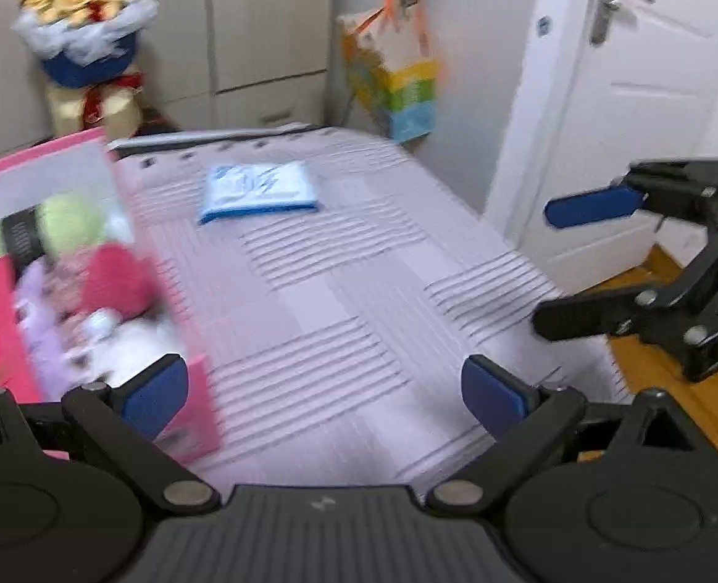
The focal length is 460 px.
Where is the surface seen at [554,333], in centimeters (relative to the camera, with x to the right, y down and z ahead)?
(7.9, 1.8, 17.6)

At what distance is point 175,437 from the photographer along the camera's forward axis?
246mm

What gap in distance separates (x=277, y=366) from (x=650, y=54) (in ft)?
3.413

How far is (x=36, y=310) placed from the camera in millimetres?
287

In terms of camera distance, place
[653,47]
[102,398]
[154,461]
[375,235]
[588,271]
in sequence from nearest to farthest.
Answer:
[154,461], [102,398], [375,235], [653,47], [588,271]

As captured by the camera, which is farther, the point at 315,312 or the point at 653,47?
the point at 653,47

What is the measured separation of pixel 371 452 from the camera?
0.308m

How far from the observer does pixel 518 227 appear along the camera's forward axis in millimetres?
995

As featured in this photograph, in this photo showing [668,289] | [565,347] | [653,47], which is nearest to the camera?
[668,289]

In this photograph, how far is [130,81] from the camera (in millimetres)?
737

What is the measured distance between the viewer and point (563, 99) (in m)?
0.778

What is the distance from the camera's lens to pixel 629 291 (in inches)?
5.99

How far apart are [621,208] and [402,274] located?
24.4 cm

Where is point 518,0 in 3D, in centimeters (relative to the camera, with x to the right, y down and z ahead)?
(28.2, -47.9, 63.2)

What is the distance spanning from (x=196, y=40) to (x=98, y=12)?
394 mm

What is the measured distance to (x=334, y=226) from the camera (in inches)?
18.85

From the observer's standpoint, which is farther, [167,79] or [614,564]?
[167,79]

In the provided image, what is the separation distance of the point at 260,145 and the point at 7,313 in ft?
1.377

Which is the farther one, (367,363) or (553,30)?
(553,30)

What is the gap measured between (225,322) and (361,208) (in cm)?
21.3

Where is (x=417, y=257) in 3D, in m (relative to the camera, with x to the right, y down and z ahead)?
(0.059, -0.034, 0.464)

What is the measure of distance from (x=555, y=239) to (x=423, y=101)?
507mm

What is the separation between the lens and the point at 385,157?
60.6cm
